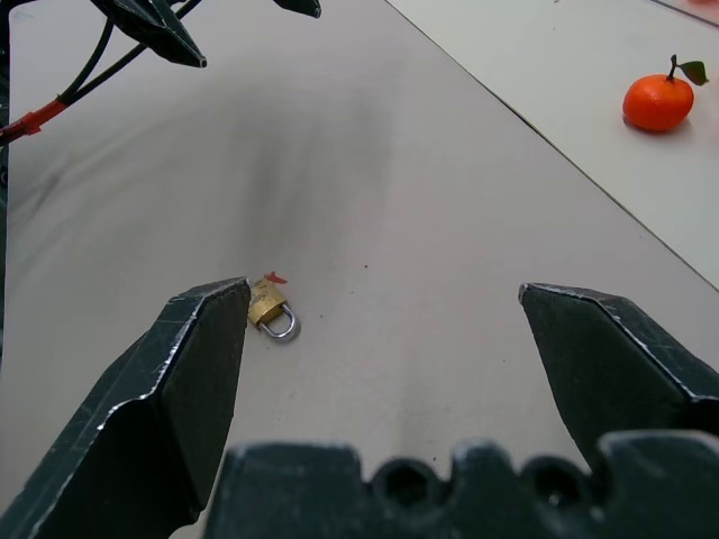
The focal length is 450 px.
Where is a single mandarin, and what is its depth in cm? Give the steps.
Location: (657, 99)
Endpoints: (658, 74), (658, 133)
Apparent size = 133 - 74 = 59 px
Physical size ~ 4.0 cm
Depth = focal length * physical size / apparent size = 450 * 4.0 / 59 = 30.5 cm
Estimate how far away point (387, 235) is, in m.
0.278
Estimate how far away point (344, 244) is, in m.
0.277
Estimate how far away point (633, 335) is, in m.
0.068
